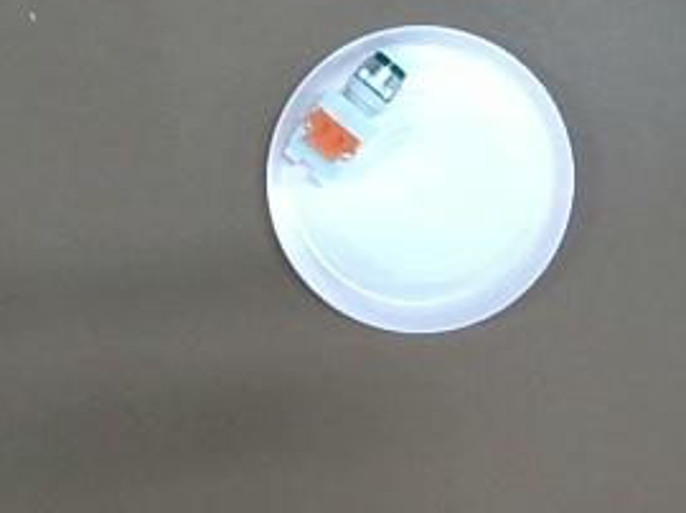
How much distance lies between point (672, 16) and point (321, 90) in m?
0.217

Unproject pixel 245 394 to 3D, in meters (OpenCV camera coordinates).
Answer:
(-0.062, 0.088, 0.628)

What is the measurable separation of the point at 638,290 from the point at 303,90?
0.791 ft

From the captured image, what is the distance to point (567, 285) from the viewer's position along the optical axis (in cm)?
61.0

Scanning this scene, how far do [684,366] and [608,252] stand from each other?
88 millimetres

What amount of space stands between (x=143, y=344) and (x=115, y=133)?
5.26 inches

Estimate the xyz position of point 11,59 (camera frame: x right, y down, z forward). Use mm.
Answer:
(-204, -122, 610)

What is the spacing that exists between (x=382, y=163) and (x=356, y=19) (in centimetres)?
8.9

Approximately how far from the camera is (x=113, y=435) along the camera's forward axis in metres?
0.636

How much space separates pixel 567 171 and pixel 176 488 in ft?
1.047

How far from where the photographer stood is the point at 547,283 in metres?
0.611

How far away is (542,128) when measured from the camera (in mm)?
589

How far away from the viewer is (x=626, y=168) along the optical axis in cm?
60.0

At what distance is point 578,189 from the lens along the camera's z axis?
0.603 meters

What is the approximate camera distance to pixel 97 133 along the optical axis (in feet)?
2.011

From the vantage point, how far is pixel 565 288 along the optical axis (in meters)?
0.611

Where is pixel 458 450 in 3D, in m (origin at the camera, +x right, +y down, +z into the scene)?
(0.074, 0.124, 0.626)

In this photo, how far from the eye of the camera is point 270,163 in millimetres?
594
